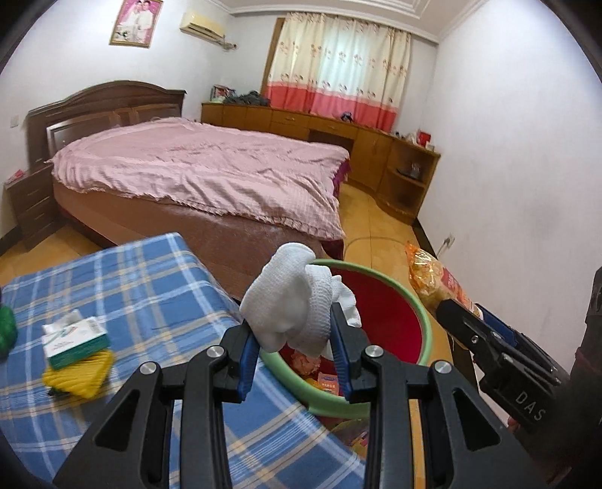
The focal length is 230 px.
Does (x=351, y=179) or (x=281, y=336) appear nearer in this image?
(x=281, y=336)

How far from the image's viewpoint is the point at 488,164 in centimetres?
97.1

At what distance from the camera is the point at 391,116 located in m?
2.545

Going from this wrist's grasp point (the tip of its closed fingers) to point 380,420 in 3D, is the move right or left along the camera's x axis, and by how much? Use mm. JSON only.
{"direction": "right", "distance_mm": 22}

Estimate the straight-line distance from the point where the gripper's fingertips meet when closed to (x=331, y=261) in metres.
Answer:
0.257

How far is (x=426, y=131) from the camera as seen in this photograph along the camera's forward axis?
7.165 feet

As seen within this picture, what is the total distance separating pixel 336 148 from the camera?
74.91 inches

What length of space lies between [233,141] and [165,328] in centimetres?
163.3

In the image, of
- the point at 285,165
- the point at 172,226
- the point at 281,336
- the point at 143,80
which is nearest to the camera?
the point at 281,336

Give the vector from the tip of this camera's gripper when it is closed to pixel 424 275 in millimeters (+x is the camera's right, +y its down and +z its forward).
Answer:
(85, -17, 9)

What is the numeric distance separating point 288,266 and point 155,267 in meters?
0.317

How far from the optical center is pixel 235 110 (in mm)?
2712

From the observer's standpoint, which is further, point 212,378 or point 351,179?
point 351,179

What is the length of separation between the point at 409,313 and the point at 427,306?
0.213m

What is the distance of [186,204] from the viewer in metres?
0.723

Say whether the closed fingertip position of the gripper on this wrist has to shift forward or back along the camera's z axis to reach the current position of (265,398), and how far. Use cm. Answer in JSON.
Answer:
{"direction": "forward", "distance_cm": 6.8}

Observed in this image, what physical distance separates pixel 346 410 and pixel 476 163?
5.355 feet

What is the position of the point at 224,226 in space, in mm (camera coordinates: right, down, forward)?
(-233, -73, 708)

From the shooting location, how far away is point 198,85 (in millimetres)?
2460

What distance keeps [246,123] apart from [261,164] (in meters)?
2.203

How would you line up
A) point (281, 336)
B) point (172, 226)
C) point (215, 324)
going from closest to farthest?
point (281, 336) → point (215, 324) → point (172, 226)

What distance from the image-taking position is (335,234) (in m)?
0.702

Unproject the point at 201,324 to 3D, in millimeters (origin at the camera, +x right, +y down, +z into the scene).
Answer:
(-120, 93, 260)

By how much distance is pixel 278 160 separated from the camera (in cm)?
118.8

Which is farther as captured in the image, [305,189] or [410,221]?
[410,221]

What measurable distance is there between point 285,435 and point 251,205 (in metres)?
0.643

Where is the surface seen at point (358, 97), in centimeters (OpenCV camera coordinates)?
(80.3, -202.2, 253.7)
